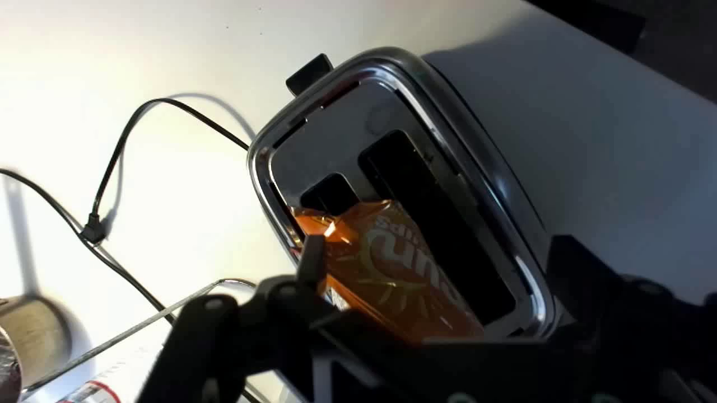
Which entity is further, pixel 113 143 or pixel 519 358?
pixel 113 143

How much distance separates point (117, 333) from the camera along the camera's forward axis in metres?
0.563

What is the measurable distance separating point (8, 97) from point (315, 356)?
2.177 ft

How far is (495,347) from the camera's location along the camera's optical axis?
0.313 feet

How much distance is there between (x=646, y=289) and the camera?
0.115m

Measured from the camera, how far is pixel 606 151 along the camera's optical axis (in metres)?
0.378

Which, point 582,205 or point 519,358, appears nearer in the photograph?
point 519,358

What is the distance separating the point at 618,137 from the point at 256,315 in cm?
38.3

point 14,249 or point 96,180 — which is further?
point 14,249

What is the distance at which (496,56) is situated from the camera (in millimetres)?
389

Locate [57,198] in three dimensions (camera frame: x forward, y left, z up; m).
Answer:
(0.551, 0.406, 0.008)

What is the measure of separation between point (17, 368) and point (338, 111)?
0.599 metres

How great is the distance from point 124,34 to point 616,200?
563mm

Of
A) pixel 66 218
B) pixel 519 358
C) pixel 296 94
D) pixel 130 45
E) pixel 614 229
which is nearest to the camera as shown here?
pixel 519 358

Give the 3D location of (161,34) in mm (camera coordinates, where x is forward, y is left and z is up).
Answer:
(474, 230, 195)

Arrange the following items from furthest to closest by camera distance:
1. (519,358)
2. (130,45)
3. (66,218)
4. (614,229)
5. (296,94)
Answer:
(66,218) > (130,45) > (296,94) > (614,229) > (519,358)

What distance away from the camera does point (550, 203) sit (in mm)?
397

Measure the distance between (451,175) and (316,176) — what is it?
3.32 inches

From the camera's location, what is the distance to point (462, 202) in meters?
0.250

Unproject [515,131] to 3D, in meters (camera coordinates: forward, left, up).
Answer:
(0.395, -0.149, 0.070)

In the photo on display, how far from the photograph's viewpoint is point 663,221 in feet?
1.233

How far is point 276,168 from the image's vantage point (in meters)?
0.267

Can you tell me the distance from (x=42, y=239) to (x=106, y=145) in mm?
178
